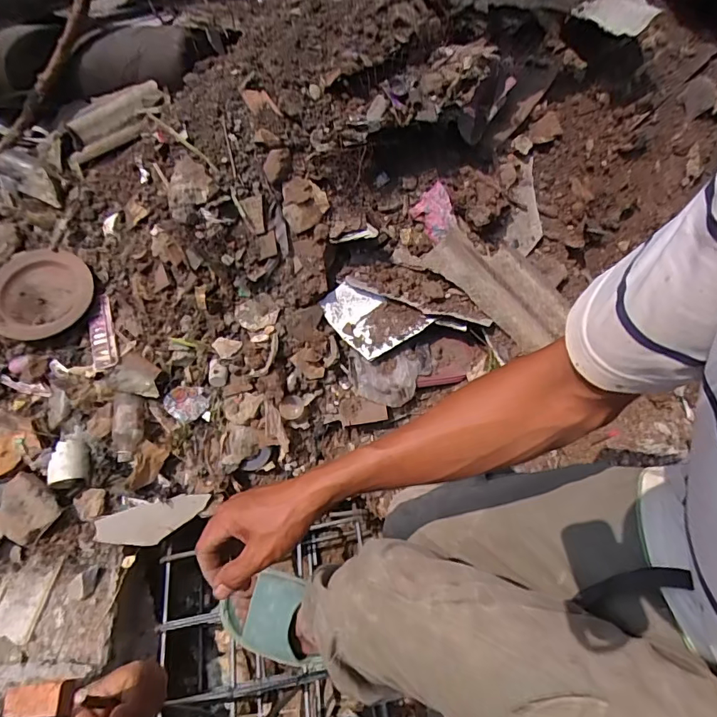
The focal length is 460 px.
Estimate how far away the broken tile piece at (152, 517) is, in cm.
84.2
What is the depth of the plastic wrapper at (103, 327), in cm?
90.2
